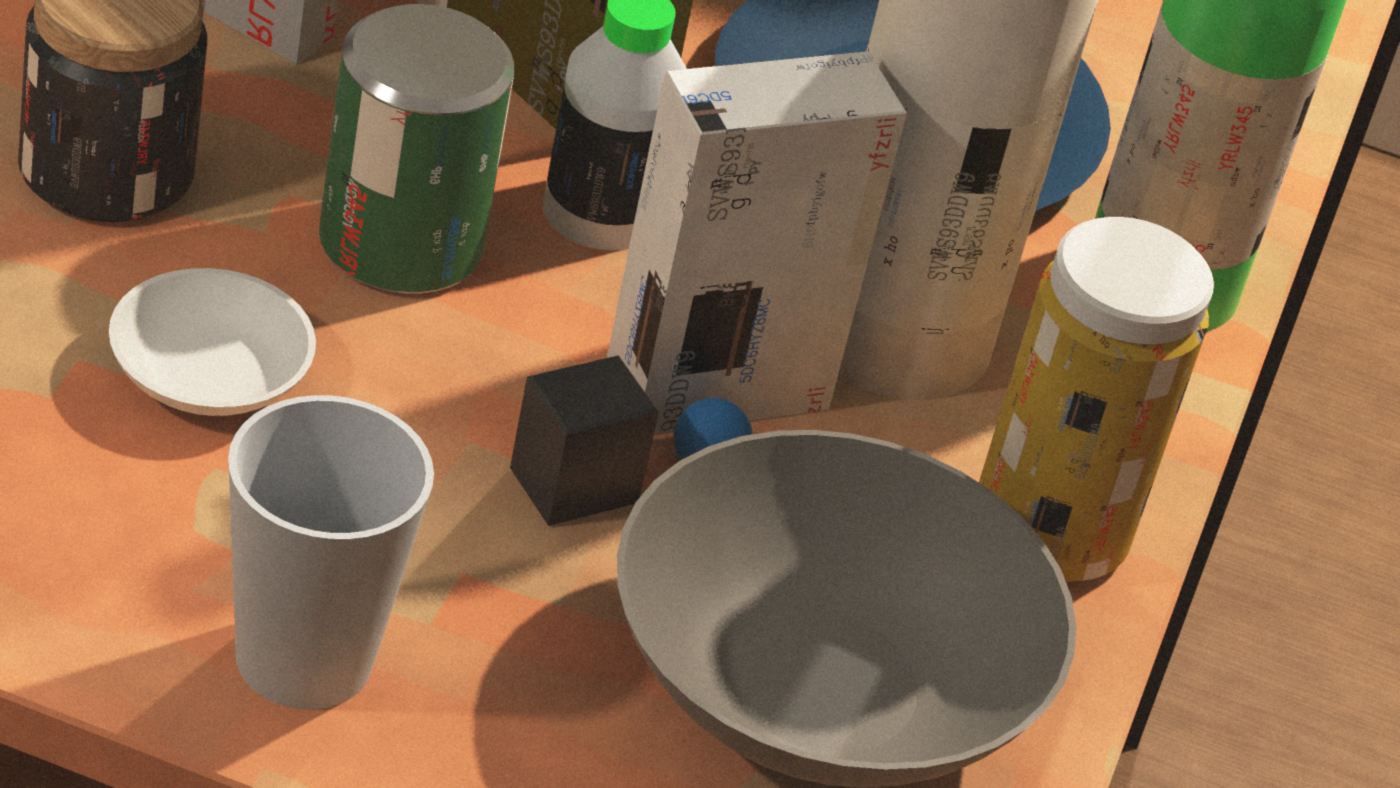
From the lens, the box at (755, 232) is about 1.52 metres away.
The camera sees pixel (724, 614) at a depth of 1.50 metres.
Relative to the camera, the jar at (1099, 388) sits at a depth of 1.48 metres.
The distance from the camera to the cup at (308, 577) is 1.37 metres.
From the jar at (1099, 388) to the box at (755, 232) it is 0.16 metres.
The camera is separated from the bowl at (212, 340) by 1.58 metres.
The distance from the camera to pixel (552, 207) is 1.67 metres.
